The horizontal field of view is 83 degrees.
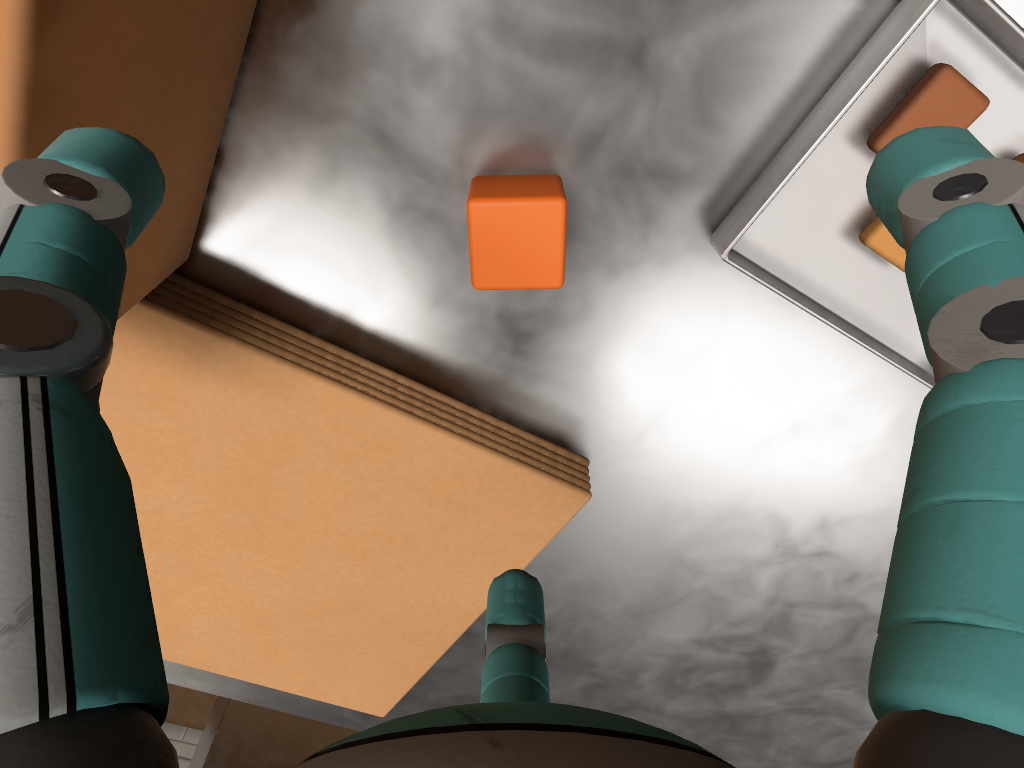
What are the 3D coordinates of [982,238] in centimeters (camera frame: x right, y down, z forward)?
(7.6, -2.4, 9.4)

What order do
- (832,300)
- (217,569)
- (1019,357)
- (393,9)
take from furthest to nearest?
(217,569)
(832,300)
(393,9)
(1019,357)

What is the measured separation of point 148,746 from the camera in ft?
0.184

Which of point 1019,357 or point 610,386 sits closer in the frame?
point 1019,357

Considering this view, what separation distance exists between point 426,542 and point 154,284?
250mm

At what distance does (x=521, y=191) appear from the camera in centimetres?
29.0

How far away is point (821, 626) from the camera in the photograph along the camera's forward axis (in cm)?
56.8

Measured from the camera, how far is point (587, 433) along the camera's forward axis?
0.426 m

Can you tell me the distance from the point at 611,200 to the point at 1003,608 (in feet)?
0.976

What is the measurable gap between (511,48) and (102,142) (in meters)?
0.215

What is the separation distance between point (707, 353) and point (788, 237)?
3.43 inches

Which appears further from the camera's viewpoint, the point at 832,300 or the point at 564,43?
the point at 832,300

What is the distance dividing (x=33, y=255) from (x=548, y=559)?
46.7 centimetres

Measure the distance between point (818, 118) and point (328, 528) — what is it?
1.314 ft

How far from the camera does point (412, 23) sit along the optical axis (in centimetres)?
27.7

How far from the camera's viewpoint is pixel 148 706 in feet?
0.205

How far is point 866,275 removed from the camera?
349 millimetres

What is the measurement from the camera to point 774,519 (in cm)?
47.9

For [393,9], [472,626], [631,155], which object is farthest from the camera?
[472,626]

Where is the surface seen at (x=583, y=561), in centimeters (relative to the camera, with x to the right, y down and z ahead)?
(6.3, 15.7, 51.1)

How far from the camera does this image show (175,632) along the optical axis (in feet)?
1.665

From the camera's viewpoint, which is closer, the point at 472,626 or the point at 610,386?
the point at 610,386

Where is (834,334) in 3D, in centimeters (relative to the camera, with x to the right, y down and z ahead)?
(21.0, -3.2, 37.6)
